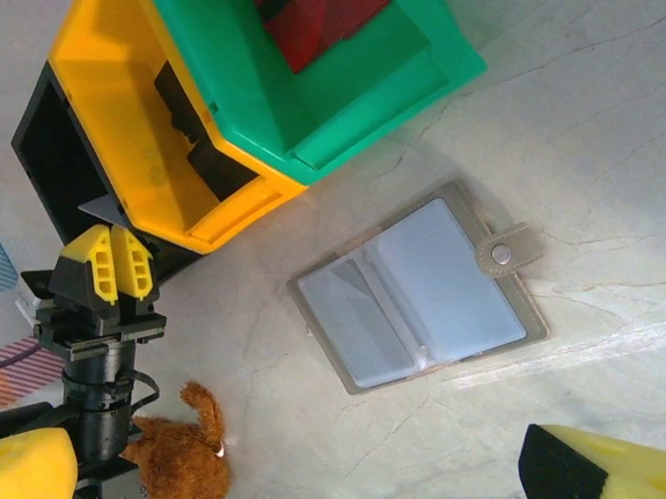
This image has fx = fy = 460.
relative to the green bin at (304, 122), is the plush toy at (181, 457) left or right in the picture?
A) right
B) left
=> B
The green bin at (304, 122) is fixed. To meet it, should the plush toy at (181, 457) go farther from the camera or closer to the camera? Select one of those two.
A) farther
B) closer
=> B
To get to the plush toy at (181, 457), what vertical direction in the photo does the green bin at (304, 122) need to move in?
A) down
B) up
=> A
